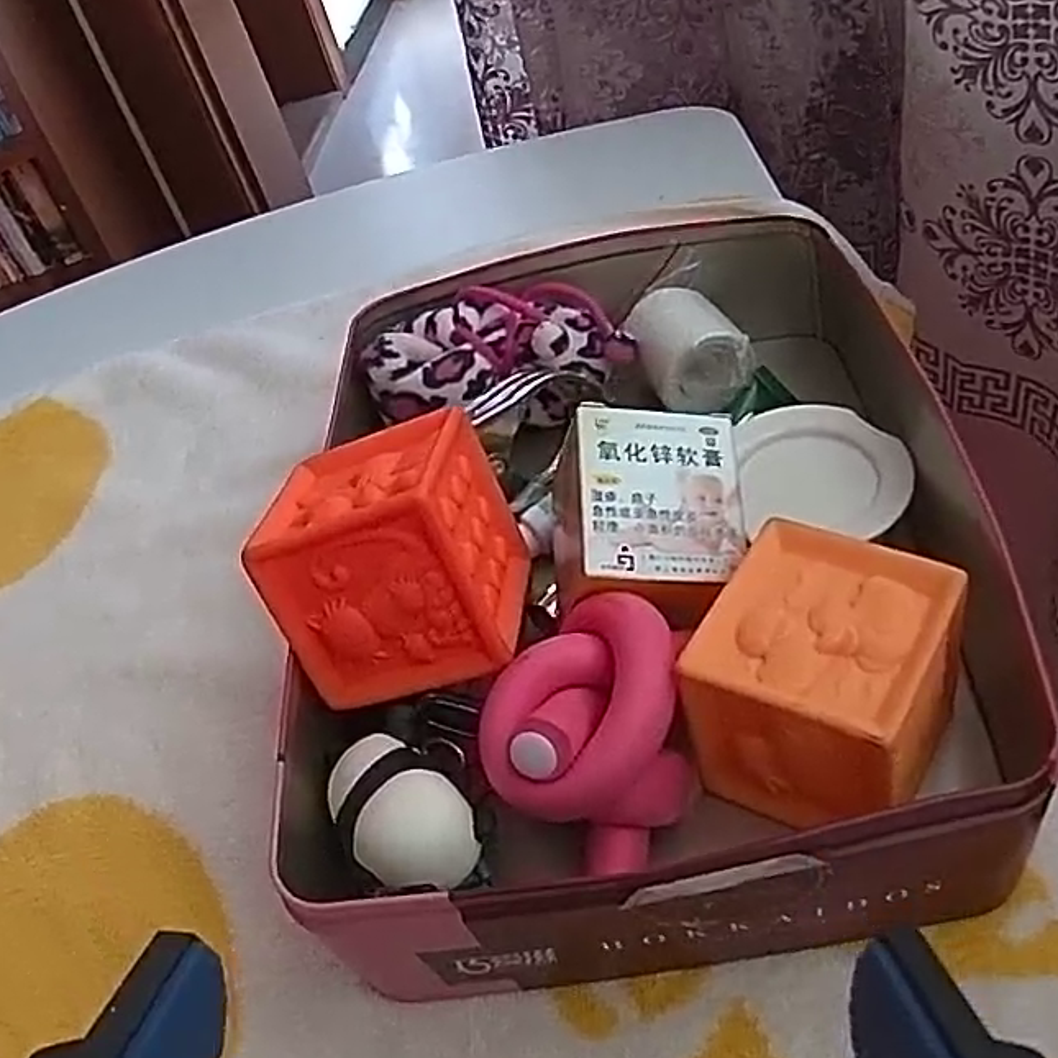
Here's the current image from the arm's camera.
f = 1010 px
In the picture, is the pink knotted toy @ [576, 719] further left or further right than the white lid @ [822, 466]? Left.
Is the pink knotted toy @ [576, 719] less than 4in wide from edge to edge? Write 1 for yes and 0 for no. 1
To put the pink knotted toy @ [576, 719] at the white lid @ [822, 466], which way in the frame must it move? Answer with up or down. Up.
